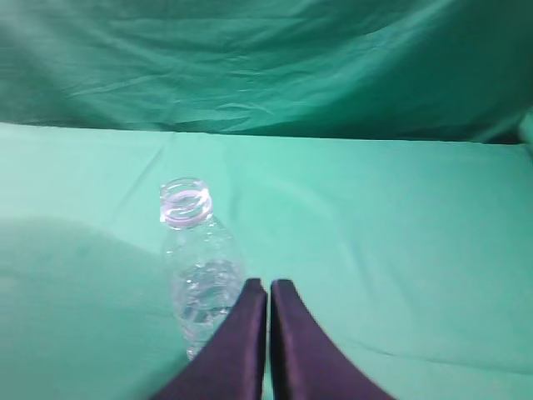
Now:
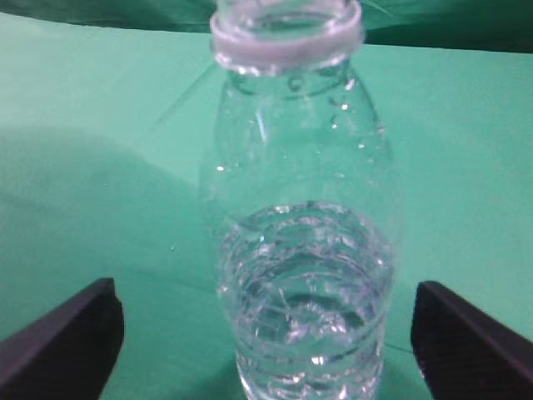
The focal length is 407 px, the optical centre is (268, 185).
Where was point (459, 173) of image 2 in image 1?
[312, 227]
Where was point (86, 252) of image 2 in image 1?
[85, 303]
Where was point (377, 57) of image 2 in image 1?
[269, 146]
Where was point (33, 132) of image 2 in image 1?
[25, 223]
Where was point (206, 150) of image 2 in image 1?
[156, 225]
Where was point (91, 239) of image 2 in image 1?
[86, 294]
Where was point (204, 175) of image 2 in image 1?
[157, 243]
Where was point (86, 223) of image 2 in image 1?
[81, 285]
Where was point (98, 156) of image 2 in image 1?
[79, 237]
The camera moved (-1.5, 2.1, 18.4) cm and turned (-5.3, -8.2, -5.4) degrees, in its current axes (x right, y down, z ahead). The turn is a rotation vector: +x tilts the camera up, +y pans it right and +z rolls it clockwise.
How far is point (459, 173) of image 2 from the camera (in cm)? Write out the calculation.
Match in image 1: (312, 227)
Lens distortion: small
Without the rotation = (312, 227) rotated by (5.3, 8.2, 5.4) degrees = (369, 197)
Shift in x = 369 − 459 = -90 px
Pixels from centre = 369 − 268 = 101 px
Depth = (focal length × move right − pixels from centre × move ahead) / shift = (407 × (-1.5) − 101 × 18.4) / (-90) = (-610.5 − 1858.4) / (-90) = -2468.9 / (-90) = 27.4 cm
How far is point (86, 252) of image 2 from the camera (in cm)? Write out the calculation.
Match in image 1: (85, 303)
Lens distortion: small
Without the rotation = (85, 303) rotated by (5.3, 8.2, 5.4) degrees = (146, 244)
Shift in x = 146 − 86 = 60 px
Pixels from centre = 146 − 268 = -122 px
Depth = (focal length × move right − pixels from centre × move ahead) / shift = (407 × (-1.5) − (-122) × 18.4) / 60 = (-610.5 − (-2244.8)) / 60 = 1634.3 / 60 = 27.2 cm
